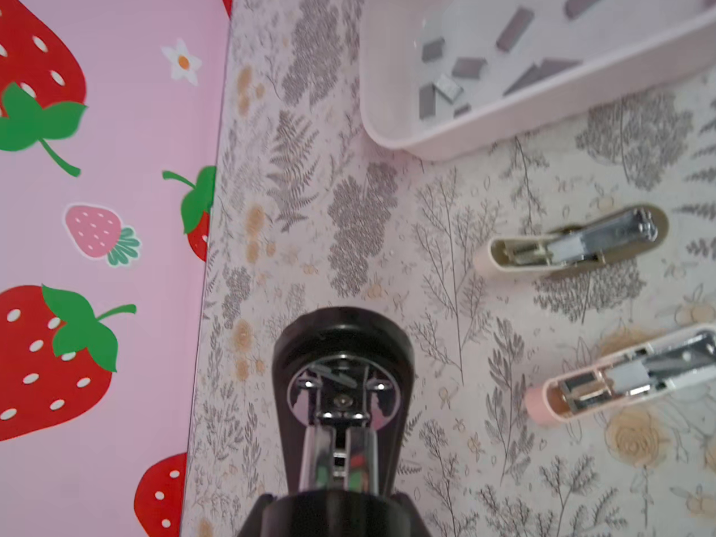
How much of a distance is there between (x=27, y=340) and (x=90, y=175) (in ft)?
0.70

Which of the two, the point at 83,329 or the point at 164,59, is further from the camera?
the point at 164,59

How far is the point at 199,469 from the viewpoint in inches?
20.44

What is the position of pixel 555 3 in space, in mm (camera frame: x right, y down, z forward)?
(144, -181, 302)

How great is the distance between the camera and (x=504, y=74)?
1.047ft

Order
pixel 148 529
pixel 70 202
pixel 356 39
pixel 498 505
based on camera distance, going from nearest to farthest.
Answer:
pixel 498 505
pixel 356 39
pixel 70 202
pixel 148 529

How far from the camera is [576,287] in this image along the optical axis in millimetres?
268

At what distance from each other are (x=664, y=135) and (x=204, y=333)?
0.55 metres

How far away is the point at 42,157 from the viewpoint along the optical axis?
0.46 meters

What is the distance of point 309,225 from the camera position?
445 mm

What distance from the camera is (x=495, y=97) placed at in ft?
1.05

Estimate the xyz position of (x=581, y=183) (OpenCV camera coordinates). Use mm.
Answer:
(153, -54, 276)

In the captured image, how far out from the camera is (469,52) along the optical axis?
13.45 inches

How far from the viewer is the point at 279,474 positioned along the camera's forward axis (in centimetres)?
41.7

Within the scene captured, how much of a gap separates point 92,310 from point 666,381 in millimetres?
597

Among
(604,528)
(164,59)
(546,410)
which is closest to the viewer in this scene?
(546,410)

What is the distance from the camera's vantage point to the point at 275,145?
50.9cm

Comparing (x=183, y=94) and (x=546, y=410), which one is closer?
(x=546, y=410)

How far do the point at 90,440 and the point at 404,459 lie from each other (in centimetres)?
43.5

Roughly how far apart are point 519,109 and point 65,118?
538mm

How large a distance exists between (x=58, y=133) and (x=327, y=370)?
56.7 cm

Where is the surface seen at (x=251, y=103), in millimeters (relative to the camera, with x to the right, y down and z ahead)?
(-158, -222, 561)

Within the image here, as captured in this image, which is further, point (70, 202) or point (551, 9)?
point (70, 202)
